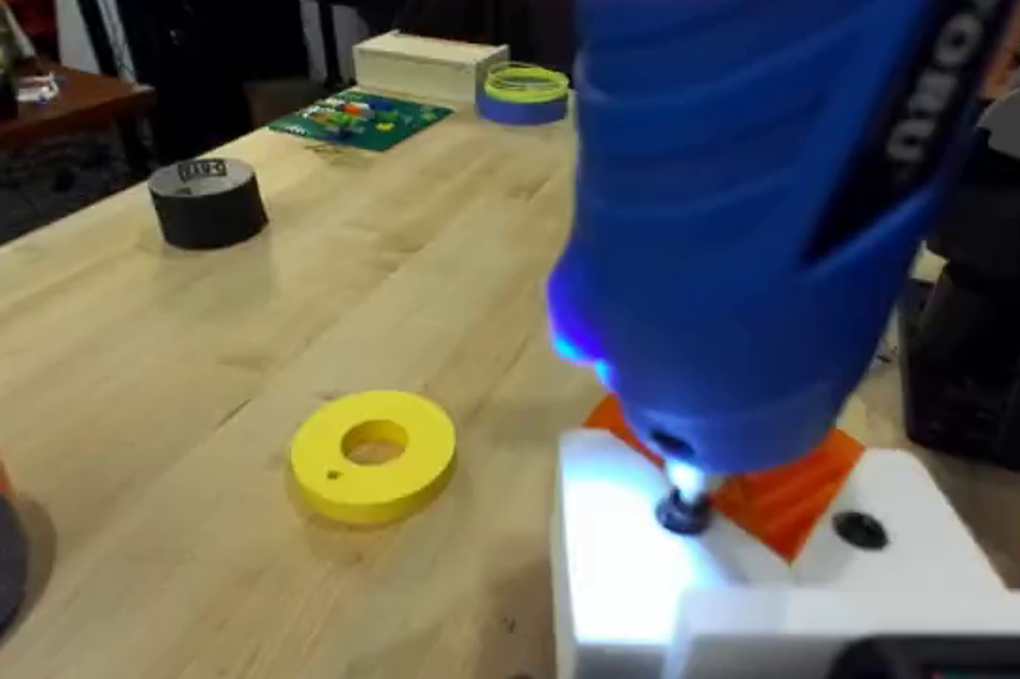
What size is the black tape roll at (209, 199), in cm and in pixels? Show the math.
True size ~ 8.3 cm
Edges: (157, 215), (257, 189)
Size in pixels = sqrt((257 - 157)**2 + (215 - 189)**2) = 103 px
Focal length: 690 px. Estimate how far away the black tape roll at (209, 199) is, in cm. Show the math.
Distance from the camera = focal length * true size / size in pixels = 690 * 8.3 / 103 = 55.6 cm
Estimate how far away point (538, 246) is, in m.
0.607
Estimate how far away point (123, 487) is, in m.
0.374
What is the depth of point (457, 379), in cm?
45.4
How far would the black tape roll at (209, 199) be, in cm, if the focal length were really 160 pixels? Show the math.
Distance from the camera = focal length * true size / size in pixels = 160 * 8.3 / 103 = 12.9 cm
